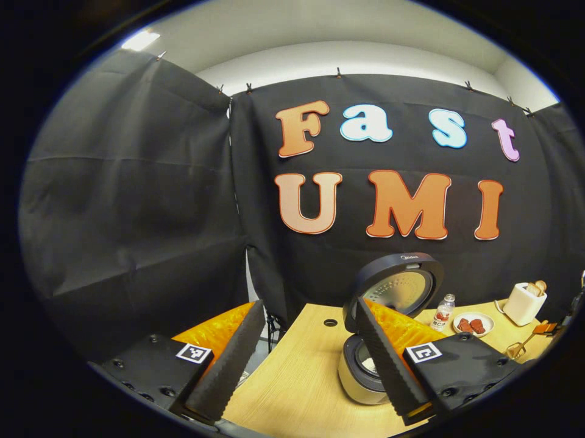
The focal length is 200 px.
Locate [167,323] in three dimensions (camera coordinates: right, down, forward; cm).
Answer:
(-47.9, 43.3, 51.7)

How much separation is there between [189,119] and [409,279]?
108.9cm

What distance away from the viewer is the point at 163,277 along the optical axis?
556mm

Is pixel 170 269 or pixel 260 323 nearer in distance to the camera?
pixel 260 323

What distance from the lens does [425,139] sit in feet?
2.092

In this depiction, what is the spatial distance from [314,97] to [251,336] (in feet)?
3.587

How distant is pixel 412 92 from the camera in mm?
616

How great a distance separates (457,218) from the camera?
611 mm

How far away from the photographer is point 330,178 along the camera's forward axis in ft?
2.757

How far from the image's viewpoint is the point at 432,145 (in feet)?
2.060

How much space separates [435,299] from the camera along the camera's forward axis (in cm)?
65.8

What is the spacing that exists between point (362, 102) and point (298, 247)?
34.79 inches

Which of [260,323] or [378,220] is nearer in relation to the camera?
[260,323]

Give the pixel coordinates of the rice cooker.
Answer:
(356, 383)

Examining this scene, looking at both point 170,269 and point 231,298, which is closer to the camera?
point 170,269

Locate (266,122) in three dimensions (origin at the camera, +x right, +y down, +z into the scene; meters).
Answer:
(-0.153, -0.600, 0.945)

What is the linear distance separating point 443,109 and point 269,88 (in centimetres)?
97.1

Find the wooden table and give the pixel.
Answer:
[294, 377]

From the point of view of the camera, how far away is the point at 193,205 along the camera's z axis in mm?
760
